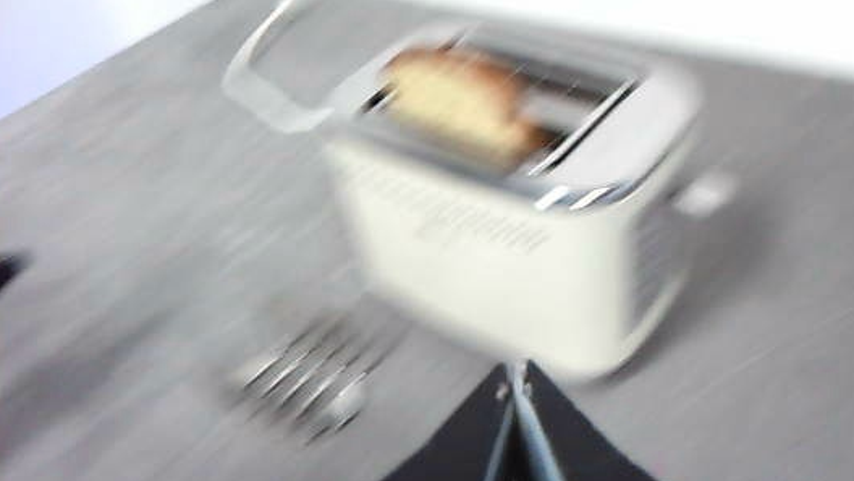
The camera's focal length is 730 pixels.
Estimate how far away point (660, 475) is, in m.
0.475
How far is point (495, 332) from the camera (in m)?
0.533
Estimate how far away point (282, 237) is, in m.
0.692
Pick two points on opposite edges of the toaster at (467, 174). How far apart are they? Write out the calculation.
Physical span ~ 23.4 cm
Endpoints: (435, 326), (498, 28)
Span in pixels = sqrt((498 - 435)**2 + (326 - 28)**2) = 305 px
